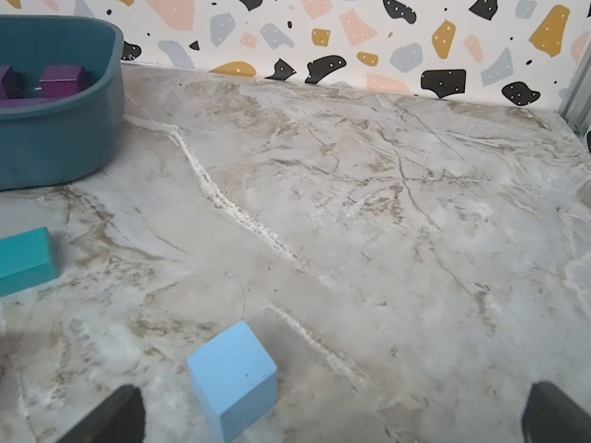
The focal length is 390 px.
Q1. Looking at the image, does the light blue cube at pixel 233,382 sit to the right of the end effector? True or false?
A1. false

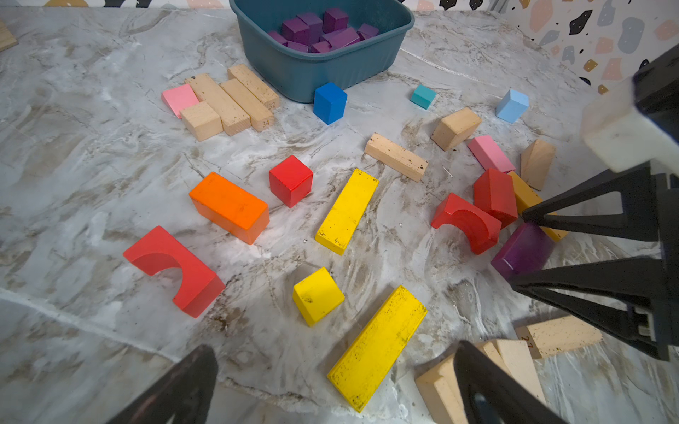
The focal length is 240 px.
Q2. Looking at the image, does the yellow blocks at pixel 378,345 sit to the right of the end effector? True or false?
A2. true

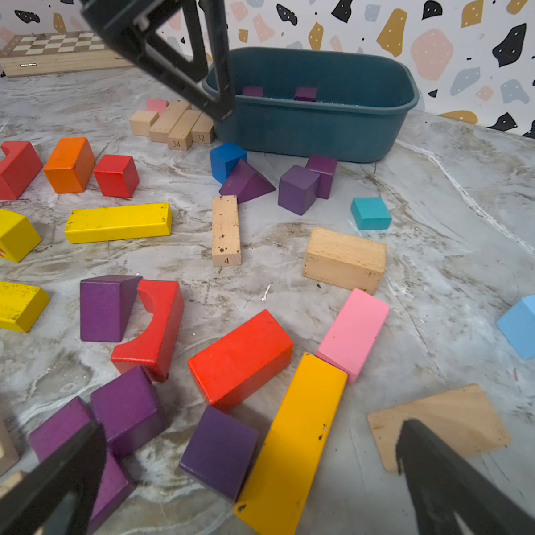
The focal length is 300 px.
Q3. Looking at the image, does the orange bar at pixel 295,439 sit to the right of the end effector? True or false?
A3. true

